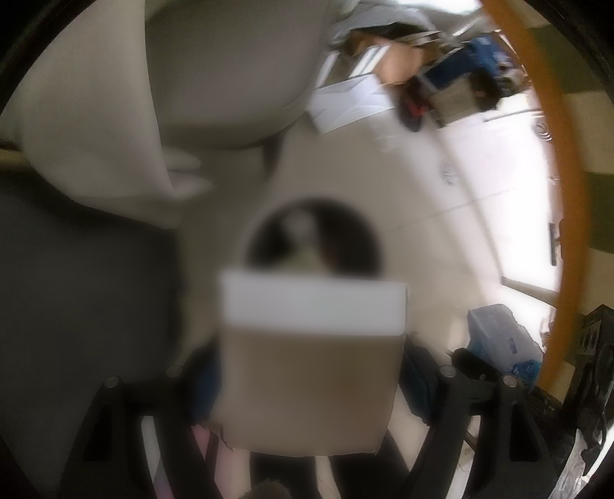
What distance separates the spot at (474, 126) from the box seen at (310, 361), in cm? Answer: 100.4 cm
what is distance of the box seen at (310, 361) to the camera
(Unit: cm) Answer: 8.9 cm
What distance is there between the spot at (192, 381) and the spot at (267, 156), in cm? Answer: 31.0 cm
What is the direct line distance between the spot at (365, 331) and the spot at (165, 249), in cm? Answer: 51.7 cm
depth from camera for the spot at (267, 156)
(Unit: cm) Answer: 31.2 cm
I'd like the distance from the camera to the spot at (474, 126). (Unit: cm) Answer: 63.8 cm
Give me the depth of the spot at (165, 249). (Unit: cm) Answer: 46.6 cm
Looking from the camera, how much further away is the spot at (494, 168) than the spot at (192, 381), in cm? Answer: 61.5 cm
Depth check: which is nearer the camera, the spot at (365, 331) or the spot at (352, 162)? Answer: the spot at (365, 331)
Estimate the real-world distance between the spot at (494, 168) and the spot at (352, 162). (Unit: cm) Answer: 64.6 cm
